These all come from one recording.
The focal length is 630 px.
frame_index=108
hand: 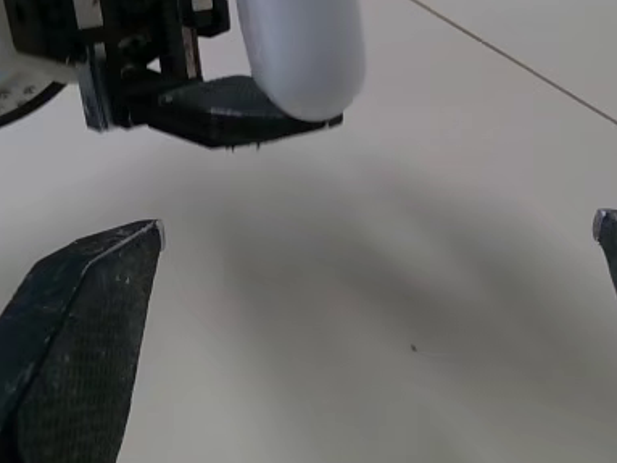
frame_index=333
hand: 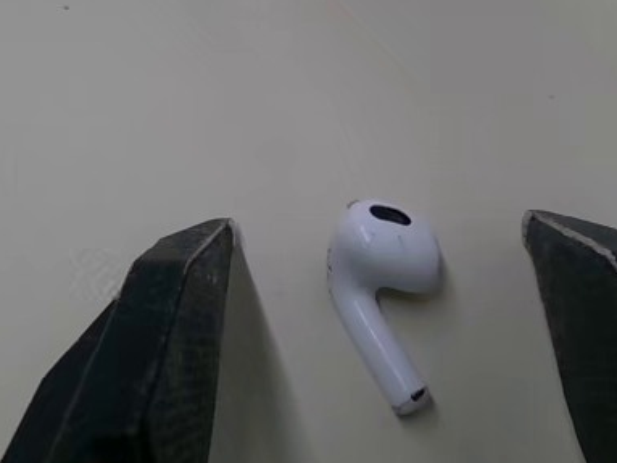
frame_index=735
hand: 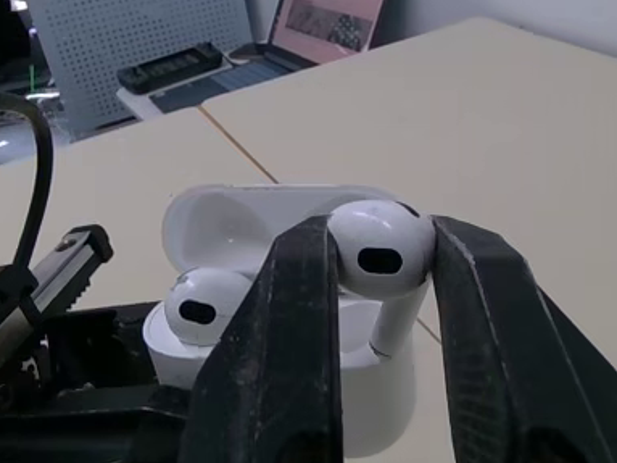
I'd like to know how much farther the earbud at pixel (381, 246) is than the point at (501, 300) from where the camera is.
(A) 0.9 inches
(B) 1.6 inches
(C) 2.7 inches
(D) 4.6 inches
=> (A) 0.9 inches
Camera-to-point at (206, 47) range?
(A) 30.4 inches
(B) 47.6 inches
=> (B) 47.6 inches
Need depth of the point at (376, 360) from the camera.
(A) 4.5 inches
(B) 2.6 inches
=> (A) 4.5 inches
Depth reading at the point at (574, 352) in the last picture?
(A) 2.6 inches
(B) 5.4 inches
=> (A) 2.6 inches
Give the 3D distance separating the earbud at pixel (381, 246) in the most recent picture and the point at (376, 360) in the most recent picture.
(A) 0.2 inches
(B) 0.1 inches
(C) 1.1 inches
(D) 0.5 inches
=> (C) 1.1 inches
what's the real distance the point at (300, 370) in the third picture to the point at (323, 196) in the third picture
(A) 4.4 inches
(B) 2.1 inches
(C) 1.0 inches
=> (B) 2.1 inches
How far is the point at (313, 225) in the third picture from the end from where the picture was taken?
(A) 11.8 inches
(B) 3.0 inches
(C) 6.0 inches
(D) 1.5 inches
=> (A) 11.8 inches
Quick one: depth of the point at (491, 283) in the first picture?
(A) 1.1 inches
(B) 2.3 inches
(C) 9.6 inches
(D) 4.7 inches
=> (C) 9.6 inches
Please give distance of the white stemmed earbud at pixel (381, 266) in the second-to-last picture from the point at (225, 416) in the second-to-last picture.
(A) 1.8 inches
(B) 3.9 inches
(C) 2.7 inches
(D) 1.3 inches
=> (D) 1.3 inches
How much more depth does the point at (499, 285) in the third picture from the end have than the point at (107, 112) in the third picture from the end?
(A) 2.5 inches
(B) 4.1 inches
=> (A) 2.5 inches
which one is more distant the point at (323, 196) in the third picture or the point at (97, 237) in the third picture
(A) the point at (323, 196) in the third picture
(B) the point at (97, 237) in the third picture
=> (B) the point at (97, 237) in the third picture
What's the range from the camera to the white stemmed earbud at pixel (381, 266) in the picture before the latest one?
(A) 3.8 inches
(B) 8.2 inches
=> (A) 3.8 inches
